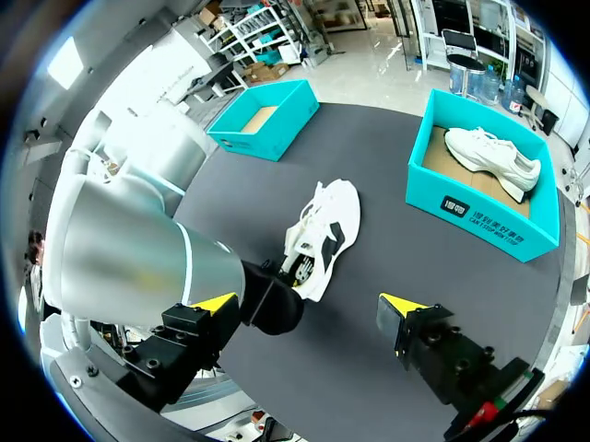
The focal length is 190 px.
If this photo were printed across a two-page spread, which page would the box at (470,202) be on, right or left?
=> right
To make the centring error on the box at (470,202) worse, should the camera be rotated right or left?
=> left
